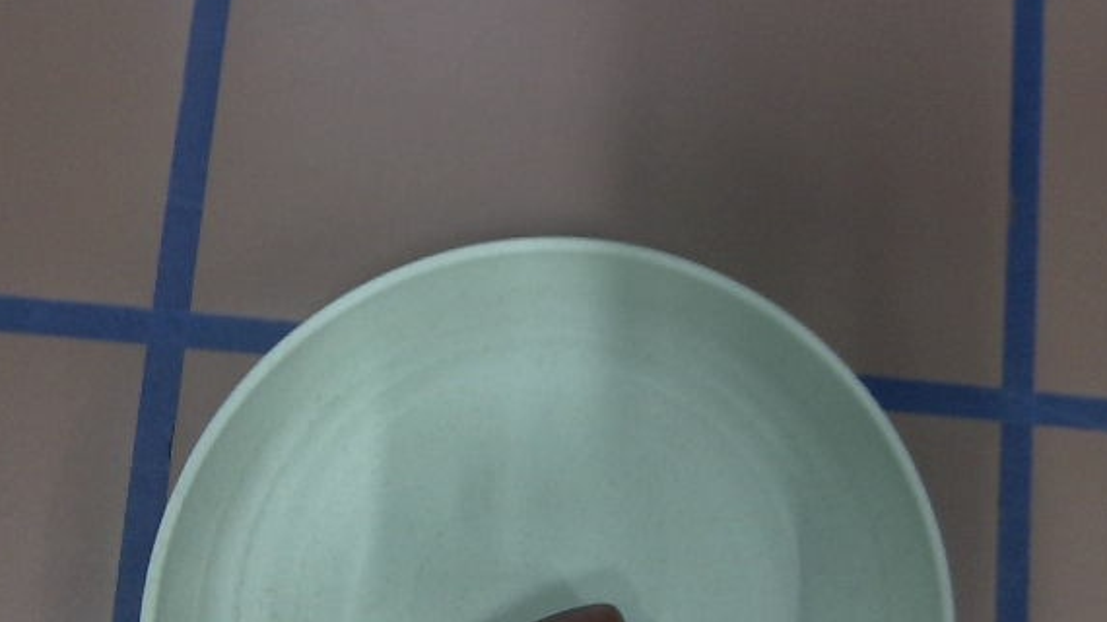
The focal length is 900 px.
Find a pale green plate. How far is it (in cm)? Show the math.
Position in the image: (523, 430)
Opposite edges: (160, 539), (939, 539)
Span in the image = 939 - 160 = 779 px
Actual span ≈ 19.1 cm
Distance = focal length × actual span / span in the image = 900 × 19.1 / 779 = 22.1 cm
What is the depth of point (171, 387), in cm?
23.8
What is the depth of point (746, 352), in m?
0.237
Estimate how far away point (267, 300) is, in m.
0.242
